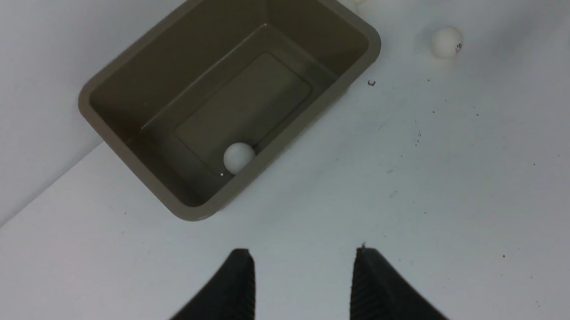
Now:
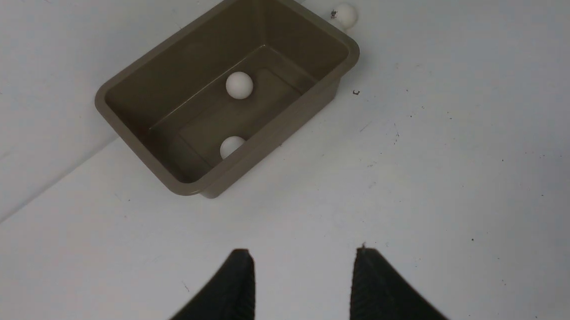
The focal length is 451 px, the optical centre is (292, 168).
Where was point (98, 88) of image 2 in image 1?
[80, 89]
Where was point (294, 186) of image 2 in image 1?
[307, 195]
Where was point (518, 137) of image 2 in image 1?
[552, 136]
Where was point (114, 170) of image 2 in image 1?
[105, 177]
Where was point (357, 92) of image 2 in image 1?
[372, 83]
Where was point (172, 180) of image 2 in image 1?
[174, 201]
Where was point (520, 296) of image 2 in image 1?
[555, 318]
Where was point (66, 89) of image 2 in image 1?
[43, 94]
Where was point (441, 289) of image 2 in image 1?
[471, 312]
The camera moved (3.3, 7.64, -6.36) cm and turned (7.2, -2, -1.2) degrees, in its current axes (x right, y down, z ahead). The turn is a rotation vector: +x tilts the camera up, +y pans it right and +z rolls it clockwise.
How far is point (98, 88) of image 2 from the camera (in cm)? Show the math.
Same point in image 1: (80, 89)
Lens distortion: small
Corrected for the turn = (80, 89) rotated by (-7.2, 2, 1.2) degrees = (103, 143)
Shift in y = 143 - 88 = 55 px
Pixels from centre = 143 - 168 = -25 px
Depth = (focal length × move down - pixels from centre × move ahead) / shift = (451 × 7.64 - (-25) × (-6.36)) / 55 = (3445.64 - 159) / 55 = 3286.64 / 55 = 59.8 cm
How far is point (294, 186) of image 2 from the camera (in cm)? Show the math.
Same point in image 1: (307, 195)
Lens distortion: small
Corrected for the turn = (307, 195) rotated by (-7.2, 2, 1.2) degrees = (322, 253)
Shift in y = 253 - 186 = 67 px
Pixels from centre = 253 - 168 = 85 px
Depth = (focal length × move down - pixels from centre × move ahead) / shift = (451 × 7.64 - 85 × (-6.36)) / 67 = (3445.64 - (-540.6)) / 67 = 3986.24 / 67 = 59.5 cm
